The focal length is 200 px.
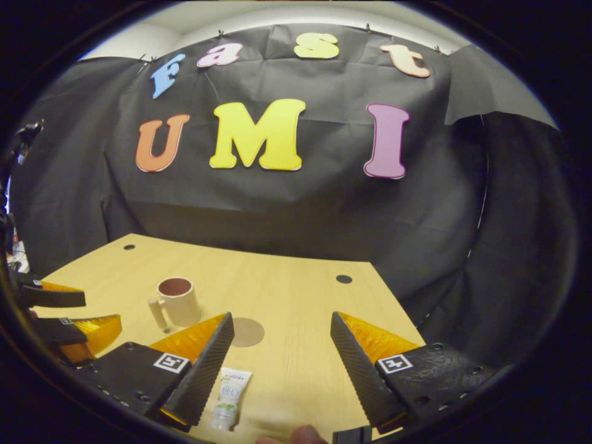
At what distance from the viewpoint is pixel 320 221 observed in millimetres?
686

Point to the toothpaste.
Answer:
(229, 390)

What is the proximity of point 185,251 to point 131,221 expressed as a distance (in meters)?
0.411

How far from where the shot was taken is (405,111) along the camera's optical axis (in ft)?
1.774

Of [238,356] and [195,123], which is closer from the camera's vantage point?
[238,356]

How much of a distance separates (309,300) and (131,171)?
0.965m

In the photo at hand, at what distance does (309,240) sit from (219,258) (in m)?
0.333

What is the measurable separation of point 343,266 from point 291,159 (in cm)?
46.0

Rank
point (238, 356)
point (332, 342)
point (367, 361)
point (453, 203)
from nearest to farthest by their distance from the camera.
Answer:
point (367, 361), point (238, 356), point (332, 342), point (453, 203)

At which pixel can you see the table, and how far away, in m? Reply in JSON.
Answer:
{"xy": [291, 296], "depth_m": 0.487}

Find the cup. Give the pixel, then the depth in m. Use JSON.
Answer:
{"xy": [179, 301], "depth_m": 0.290}

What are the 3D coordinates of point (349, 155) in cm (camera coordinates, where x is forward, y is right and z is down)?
(60.1, 17.7, -25.0)

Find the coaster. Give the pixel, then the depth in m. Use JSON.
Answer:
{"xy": [248, 332], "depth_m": 0.337}

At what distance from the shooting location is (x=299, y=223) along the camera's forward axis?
69.4 cm

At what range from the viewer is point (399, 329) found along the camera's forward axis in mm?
344

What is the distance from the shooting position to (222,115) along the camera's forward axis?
1.991 feet

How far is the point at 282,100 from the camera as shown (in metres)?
0.585

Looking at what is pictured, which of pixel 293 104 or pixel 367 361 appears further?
pixel 293 104

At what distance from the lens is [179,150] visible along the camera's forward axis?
636mm

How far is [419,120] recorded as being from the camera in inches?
21.31

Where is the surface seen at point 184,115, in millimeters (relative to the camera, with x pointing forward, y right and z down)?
(606, -450, -506)
